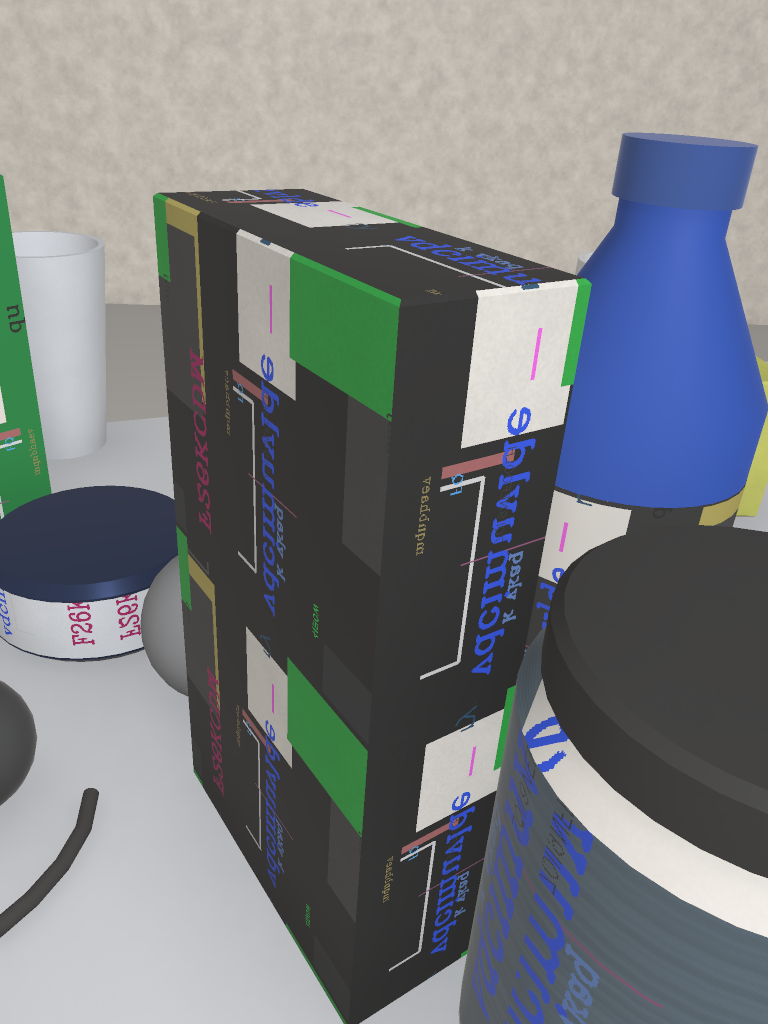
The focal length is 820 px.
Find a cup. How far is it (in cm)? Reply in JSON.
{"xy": [66, 336], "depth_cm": 42.1}
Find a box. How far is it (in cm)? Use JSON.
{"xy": [358, 552], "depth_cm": 13.9}
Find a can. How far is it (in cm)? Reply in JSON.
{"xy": [82, 570], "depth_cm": 30.1}
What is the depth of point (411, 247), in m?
0.145
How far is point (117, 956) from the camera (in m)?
0.211
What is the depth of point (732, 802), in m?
0.109
